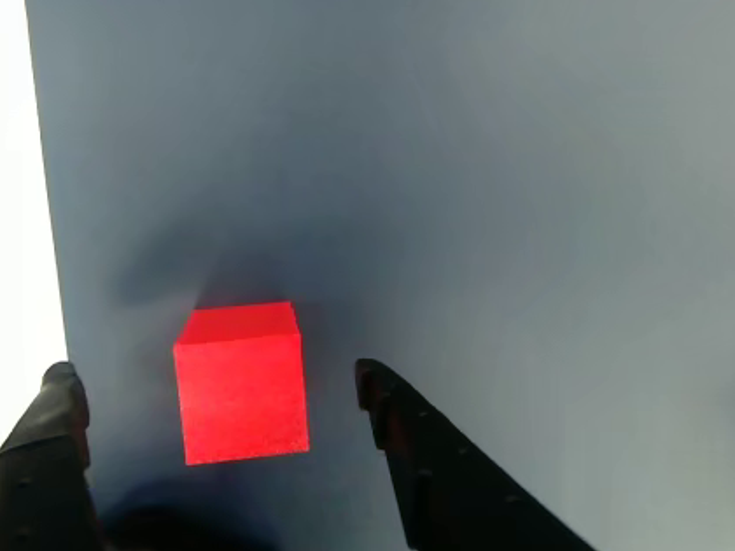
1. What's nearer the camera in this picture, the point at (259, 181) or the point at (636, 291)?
For the point at (259, 181) versus the point at (636, 291), closer to the camera is the point at (259, 181).
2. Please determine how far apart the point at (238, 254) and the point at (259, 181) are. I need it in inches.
Measured in 3D, the distance from the point at (238, 254) to the point at (259, 181) is 1 inch.
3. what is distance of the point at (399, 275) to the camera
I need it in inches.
From the lens, the point at (399, 275) is about 7 inches away.
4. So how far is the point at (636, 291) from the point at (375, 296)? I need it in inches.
The Euclidean distance from the point at (636, 291) to the point at (375, 296) measures 4 inches.
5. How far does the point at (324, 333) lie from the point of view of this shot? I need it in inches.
The depth of the point at (324, 333) is 7 inches.
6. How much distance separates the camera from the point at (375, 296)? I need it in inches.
Relative to the camera, the point at (375, 296) sits at a depth of 7 inches.
